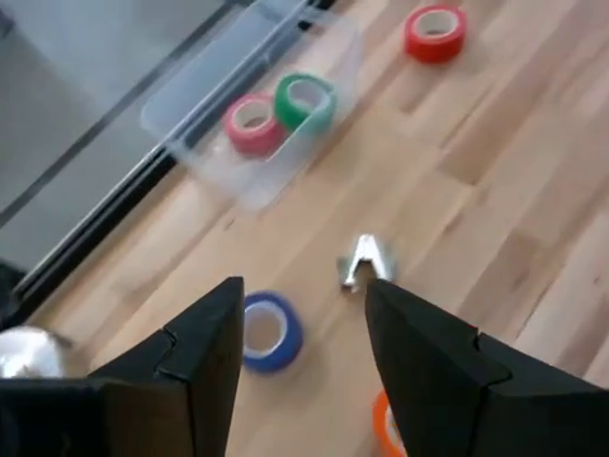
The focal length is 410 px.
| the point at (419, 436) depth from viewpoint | 79 millimetres |
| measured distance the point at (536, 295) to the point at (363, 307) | 130 millimetres |
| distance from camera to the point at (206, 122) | 457 millimetres |
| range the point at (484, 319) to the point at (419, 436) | 273 millimetres |
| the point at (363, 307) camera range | 345 millimetres |
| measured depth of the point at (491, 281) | 338 millimetres |
